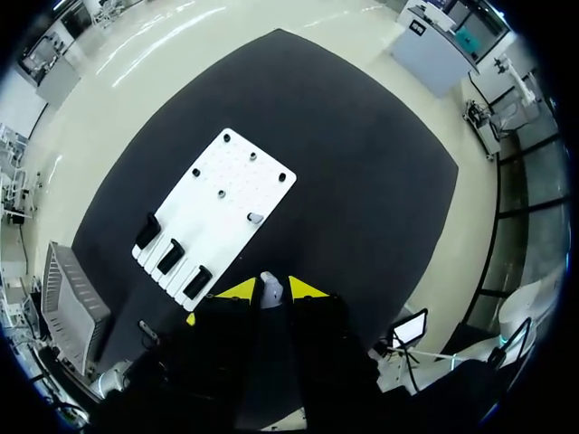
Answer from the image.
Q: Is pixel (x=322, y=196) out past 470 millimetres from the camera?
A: No
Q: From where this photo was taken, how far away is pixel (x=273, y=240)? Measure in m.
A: About 0.300 metres from the camera.
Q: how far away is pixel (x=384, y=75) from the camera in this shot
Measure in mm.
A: It's roughly 1273 millimetres from the lens.
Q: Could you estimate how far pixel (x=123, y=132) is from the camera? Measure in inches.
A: About 12.2 inches.
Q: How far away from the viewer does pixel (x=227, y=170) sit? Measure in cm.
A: Estimated at 30.4 centimetres.
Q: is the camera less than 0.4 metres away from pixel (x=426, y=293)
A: No
